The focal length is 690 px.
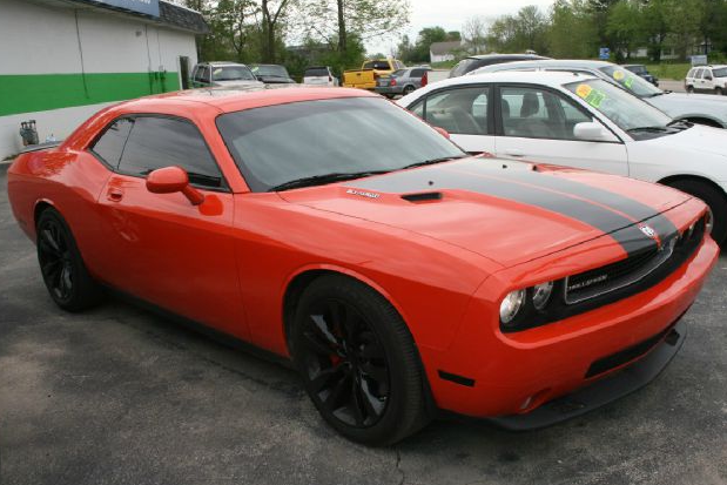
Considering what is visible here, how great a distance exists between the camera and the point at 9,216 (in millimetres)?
8388

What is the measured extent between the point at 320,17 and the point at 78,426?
144ft

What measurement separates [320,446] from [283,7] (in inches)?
1662

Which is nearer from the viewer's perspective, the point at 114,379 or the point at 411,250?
the point at 411,250

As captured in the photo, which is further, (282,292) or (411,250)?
(282,292)

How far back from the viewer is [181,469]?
2841 millimetres

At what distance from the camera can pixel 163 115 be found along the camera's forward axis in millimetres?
3985

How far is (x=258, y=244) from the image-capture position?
312cm

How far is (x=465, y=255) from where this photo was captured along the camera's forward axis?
2.46 metres

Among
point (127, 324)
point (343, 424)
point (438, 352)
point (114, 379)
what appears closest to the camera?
point (438, 352)

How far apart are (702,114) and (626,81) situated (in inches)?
40.6

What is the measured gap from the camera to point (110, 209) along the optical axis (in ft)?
13.3

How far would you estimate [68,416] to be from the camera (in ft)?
11.0

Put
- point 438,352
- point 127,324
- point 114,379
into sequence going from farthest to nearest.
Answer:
point 127,324 > point 114,379 > point 438,352

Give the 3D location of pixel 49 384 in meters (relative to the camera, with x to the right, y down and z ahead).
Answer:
(-1.70, 0.77, 3.74)

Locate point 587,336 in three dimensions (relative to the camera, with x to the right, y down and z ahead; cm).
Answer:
(79, 33, 245)

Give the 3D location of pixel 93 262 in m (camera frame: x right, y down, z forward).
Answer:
(-1.73, 0.13, 4.43)

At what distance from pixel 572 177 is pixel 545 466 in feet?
4.60

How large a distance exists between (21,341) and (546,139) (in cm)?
434

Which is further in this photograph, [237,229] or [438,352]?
[237,229]

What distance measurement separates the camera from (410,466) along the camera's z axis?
2.76 metres

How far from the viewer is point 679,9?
77.7 m

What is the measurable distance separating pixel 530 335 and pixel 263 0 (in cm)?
4204
